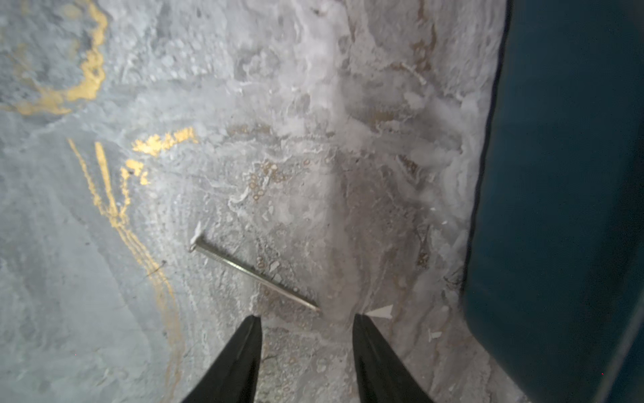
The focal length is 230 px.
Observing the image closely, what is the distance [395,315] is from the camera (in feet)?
0.448

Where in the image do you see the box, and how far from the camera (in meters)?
[557, 174], 0.084 meters

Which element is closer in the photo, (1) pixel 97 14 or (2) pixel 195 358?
(1) pixel 97 14

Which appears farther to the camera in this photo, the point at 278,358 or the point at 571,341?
the point at 278,358

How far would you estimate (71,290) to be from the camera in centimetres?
9.4

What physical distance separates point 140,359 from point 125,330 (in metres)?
0.017

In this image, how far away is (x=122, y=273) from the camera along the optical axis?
9.6 centimetres

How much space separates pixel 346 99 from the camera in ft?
0.317

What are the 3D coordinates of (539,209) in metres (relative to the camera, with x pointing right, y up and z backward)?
(0.092, -0.003, -0.091)

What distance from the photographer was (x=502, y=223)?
10.6cm

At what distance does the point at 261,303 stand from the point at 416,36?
135 mm

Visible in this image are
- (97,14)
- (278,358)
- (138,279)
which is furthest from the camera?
(278,358)

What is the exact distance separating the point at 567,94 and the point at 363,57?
74 millimetres

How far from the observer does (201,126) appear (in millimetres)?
88

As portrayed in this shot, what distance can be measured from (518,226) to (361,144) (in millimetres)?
77

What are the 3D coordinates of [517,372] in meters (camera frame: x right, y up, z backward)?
(0.099, -0.078, -0.109)

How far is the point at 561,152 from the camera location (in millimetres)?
83

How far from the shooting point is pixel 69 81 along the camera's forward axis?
76 millimetres
